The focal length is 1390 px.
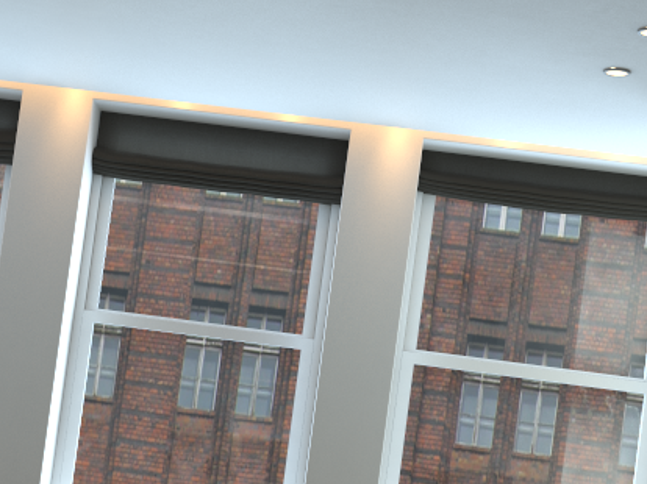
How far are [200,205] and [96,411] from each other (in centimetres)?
134

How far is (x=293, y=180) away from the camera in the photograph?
311 inches

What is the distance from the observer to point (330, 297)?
762 centimetres

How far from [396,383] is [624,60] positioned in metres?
2.71

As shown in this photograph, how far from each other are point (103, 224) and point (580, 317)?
278 cm

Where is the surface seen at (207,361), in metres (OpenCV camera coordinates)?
(-0.67, 0.68, 7.90)

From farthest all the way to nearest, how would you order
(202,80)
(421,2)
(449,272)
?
(449,272) > (202,80) > (421,2)

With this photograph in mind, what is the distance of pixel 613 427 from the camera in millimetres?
7882

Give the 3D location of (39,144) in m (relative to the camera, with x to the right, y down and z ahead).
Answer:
(-1.58, -0.54, 7.70)

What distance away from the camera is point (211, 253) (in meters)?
8.01

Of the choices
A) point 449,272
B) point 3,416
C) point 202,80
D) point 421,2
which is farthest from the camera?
point 449,272

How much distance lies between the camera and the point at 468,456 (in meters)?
7.85

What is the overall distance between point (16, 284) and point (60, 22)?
1905mm

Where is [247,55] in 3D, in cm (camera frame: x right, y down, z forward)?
(-35, -85, 641)

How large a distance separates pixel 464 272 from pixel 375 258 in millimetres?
647

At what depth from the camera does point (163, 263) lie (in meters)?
8.00

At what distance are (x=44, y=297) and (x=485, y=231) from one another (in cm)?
253

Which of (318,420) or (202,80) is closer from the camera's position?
(202,80)

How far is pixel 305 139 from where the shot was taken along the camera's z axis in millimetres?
8017

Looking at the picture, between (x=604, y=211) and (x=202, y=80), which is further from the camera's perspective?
(x=604, y=211)

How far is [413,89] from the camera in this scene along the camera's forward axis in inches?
263

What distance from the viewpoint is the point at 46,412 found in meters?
7.51

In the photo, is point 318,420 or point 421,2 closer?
point 421,2
